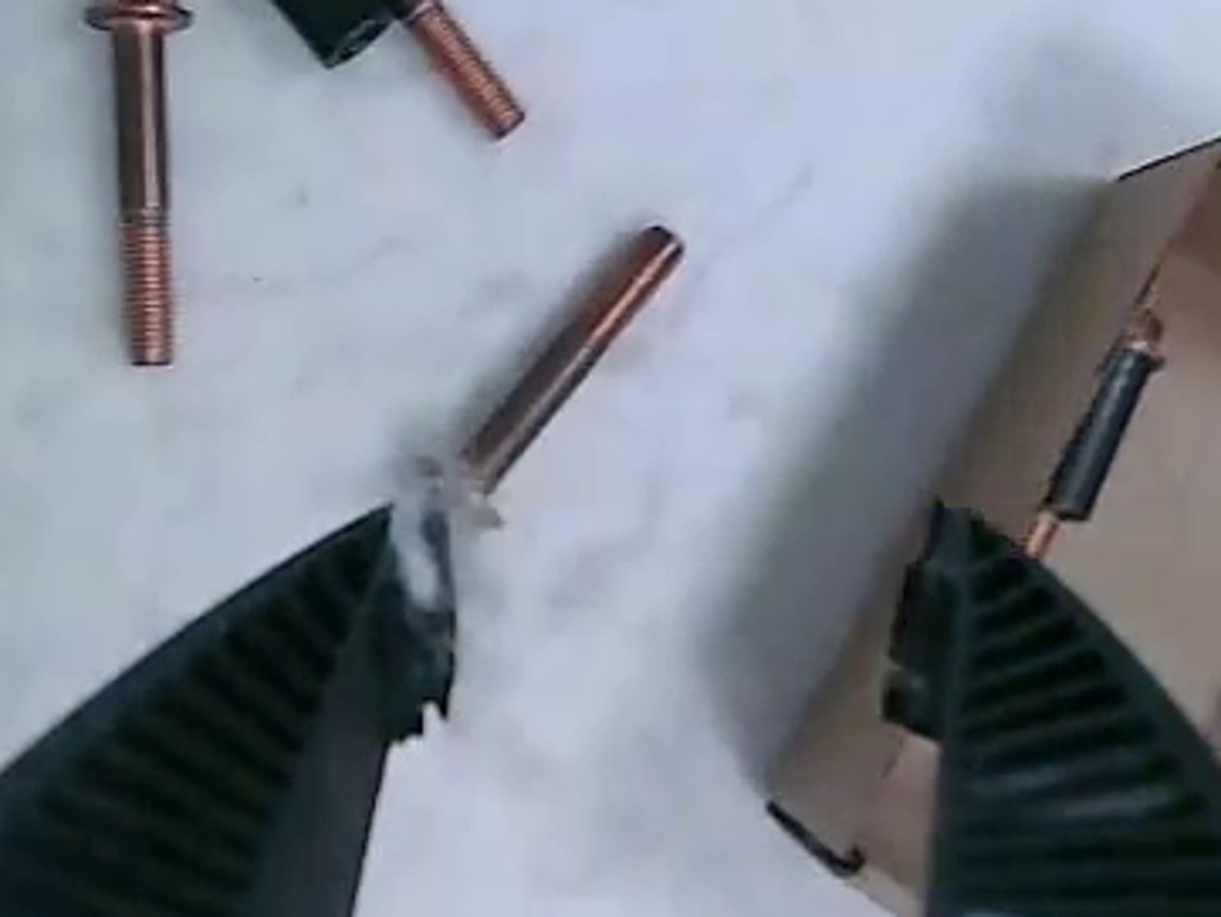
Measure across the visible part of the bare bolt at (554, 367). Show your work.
Physical size ≈ 6.1 cm
Edges: (468, 472), (669, 230)
Size in the image = √((669 − 468)² + (472 − 230)²) = 315 px
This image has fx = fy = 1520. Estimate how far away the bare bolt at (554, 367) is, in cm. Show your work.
Depth = focal length × physical size / size in the image = 1520 × 6.1 / 315 = 29.4 cm
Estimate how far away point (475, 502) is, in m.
0.292
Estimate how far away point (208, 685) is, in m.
0.104
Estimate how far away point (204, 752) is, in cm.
9.7
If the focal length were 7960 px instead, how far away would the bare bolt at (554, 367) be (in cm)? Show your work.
Depth = focal length × physical size / size in the image = 7960 × 6.1 / 315 = 154.1 cm
